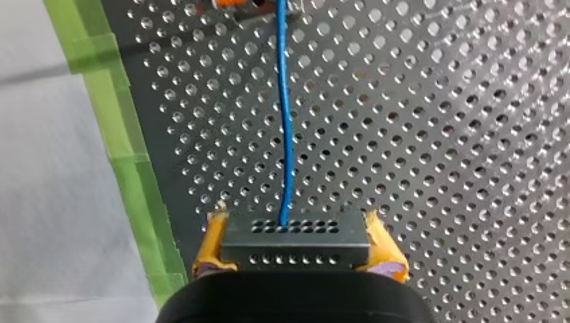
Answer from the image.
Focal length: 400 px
Operator: camera to point <127, 199> distance pls
Measure in metres. A rough figure will do. Reply in plain English.
Robot: Roughly 0.40 m from the viewpoint.
Operator: Is the white sheet located at <61, 167> further away from the camera than the dark connector located at <296, 246>?
Robot: yes
Operator: Check: point <116, 84> nearer than 0.5 m to camera?
Robot: yes
Operator: How far does the camera sit from point <113, 283>? Measure in metres. A rough figure will do. Reply in plain English.
Robot: The camera is 0.44 m from point <113, 283>.
